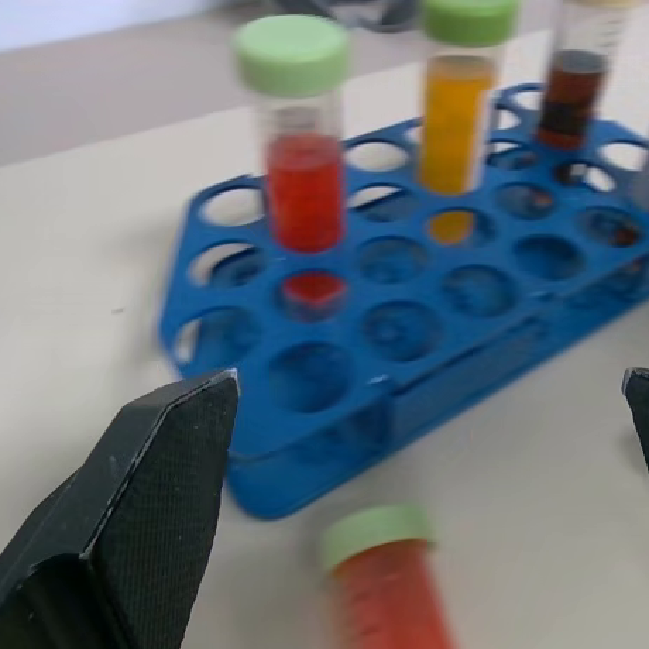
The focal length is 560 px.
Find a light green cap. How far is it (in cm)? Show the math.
Pixel: (289, 55)
Edge pixels: (236, 55), (347, 55)
Size in pixels = 347 − 236 = 111 px
Physical size ≈ 3.4 cm
Depth = focal length × physical size ÷ size in pixels = 560 × 3.4 ÷ 111 = 17.2 cm
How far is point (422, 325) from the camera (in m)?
0.202
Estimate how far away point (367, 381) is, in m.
0.182
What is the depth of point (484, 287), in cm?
21.6
